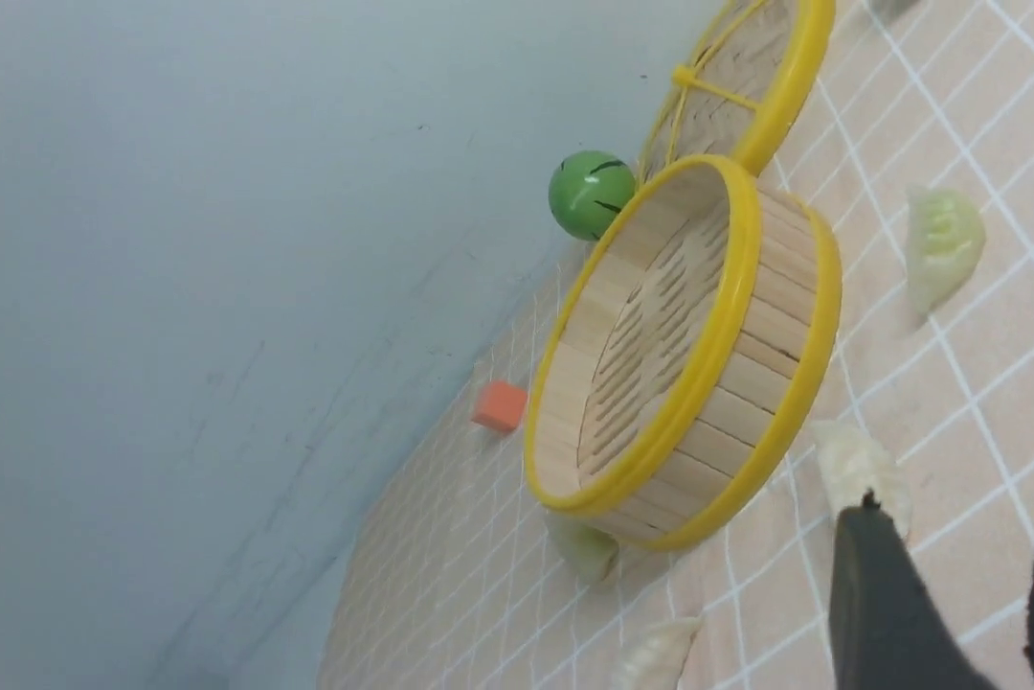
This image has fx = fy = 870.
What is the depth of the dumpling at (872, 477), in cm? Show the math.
Real size ≈ 3.1 cm
Edge pixels: (824, 487), (901, 472)
Size in pixels = √((901 - 824)² + (487 - 472)²) = 78 px
Depth = focal length · real size / size in pixels = 870 · 3.1 / 78 = 34.6 cm
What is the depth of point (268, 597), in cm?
123.9
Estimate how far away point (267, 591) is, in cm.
123.2
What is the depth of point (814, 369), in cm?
42.1
